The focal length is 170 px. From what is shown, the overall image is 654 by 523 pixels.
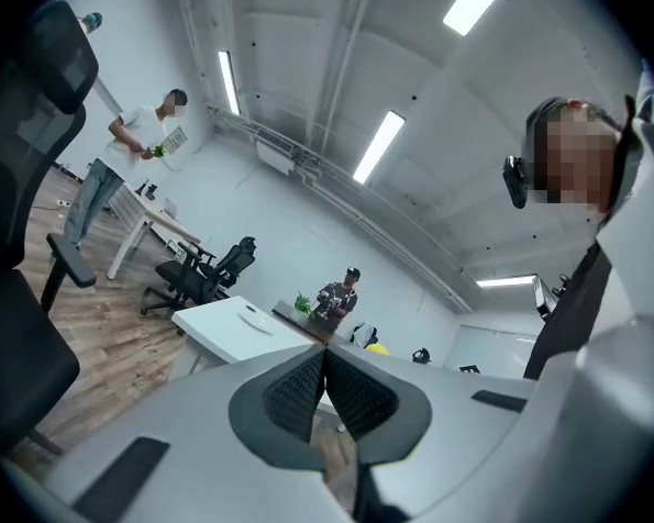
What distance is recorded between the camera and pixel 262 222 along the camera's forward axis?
323.4 centimetres

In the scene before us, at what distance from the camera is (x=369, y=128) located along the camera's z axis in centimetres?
226.2

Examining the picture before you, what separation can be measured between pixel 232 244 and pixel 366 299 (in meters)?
2.989

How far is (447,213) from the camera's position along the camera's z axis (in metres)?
2.881

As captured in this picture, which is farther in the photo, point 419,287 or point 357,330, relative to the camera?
point 419,287

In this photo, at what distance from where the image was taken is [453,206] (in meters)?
2.667

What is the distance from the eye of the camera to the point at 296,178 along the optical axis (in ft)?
11.548

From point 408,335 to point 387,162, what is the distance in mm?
3740

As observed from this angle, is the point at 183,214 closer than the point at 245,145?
Yes

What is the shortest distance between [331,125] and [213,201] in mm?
2839

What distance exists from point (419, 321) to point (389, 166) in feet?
11.437

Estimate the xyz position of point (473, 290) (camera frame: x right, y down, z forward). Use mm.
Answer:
(4152, 827, 3841)

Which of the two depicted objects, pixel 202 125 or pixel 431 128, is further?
pixel 202 125

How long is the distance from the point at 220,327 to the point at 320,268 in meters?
2.913

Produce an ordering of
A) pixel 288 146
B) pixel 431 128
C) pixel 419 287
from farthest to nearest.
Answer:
pixel 419 287, pixel 288 146, pixel 431 128

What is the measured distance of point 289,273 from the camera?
126.54 inches

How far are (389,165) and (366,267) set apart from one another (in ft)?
6.881

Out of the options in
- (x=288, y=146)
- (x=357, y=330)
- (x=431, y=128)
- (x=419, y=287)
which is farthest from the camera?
(x=419, y=287)

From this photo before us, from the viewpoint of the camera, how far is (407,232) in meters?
3.749

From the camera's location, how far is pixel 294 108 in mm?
2374

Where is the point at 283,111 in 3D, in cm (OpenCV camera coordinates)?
(-83.5, -292.2, 252.0)

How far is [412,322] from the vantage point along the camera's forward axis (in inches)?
140.71

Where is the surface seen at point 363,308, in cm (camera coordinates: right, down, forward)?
(76.5, 98.5, 340.2)
